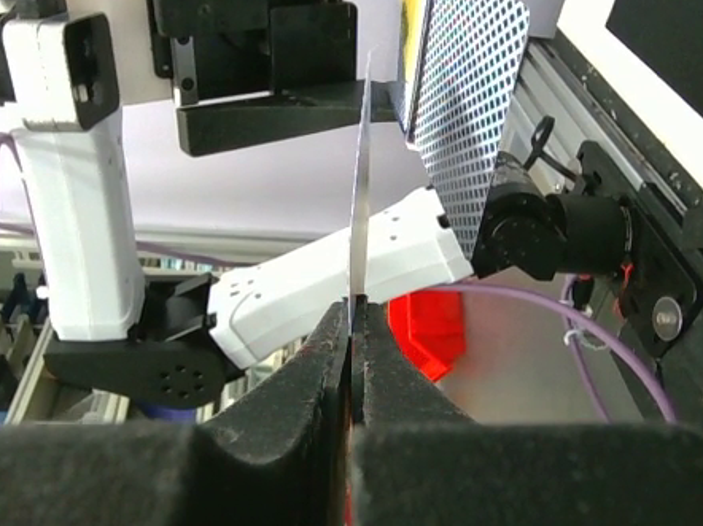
**For this image, is the spot at (116, 326) less than 20 cm away from the camera? Write 1 for yes and 0 for no.**
0

**Measure the straight-line distance from the spot at (484, 88) to the spot at (403, 310). Report lengths in centimeters.**
75.3

**Can you see whether the spot at (608, 91) or the spot at (484, 88) is farther from the camera?**
spot at (608, 91)

